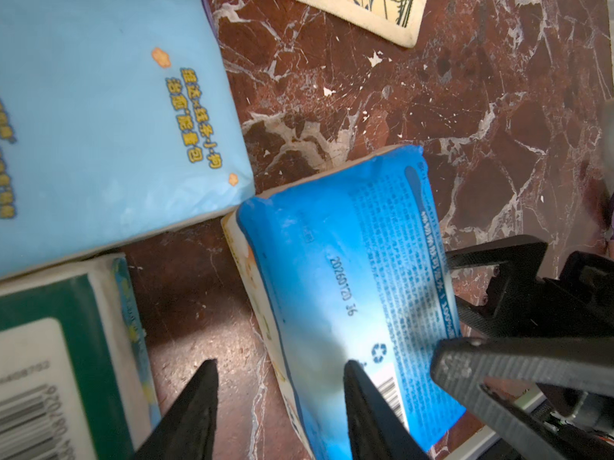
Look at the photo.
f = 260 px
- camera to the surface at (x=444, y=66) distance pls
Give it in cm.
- 22.9 cm.
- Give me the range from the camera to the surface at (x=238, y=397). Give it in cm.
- 14.9 cm.
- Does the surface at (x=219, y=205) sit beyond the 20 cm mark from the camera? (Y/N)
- N.
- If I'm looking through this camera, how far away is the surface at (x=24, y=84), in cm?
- 6.1 cm.
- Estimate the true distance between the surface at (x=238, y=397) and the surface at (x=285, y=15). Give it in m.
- 0.220 m.
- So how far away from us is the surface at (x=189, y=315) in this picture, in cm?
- 13.6 cm.
